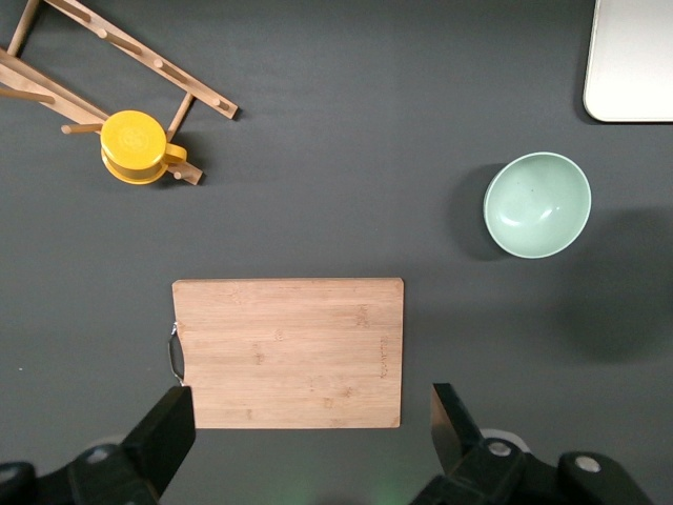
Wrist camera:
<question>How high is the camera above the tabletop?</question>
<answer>The camera is at 56.9 centimeters.</answer>
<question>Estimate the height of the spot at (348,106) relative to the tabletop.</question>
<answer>It's 0.0 centimeters up.</answer>
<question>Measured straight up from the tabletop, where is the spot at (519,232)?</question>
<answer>It's 1.9 centimeters up.</answer>
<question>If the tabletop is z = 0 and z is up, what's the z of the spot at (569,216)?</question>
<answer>It's 3.9 centimeters up.</answer>
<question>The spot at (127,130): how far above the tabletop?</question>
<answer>It's 10.3 centimeters up.</answer>
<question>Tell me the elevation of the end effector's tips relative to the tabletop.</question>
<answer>The drop is 42.3 centimeters.</answer>
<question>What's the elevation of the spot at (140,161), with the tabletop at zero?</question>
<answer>It's 10.5 centimeters up.</answer>
